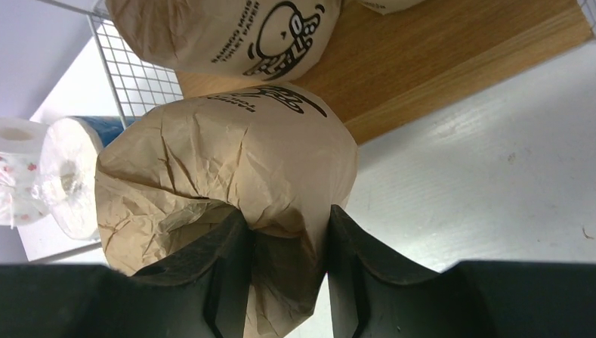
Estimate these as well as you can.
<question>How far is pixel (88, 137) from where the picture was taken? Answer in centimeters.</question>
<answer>Approx. 26.2 centimeters</answer>
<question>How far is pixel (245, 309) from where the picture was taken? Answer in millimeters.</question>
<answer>Approx. 114 millimeters</answer>
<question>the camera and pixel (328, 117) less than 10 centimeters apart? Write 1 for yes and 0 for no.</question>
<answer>0</answer>
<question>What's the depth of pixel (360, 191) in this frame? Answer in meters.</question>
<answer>Approx. 0.256 meters</answer>
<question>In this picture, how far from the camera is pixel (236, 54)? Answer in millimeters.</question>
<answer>Approx. 179 millimeters</answer>
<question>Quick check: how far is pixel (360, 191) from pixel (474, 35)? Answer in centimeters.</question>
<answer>Approx. 12.8 centimeters</answer>
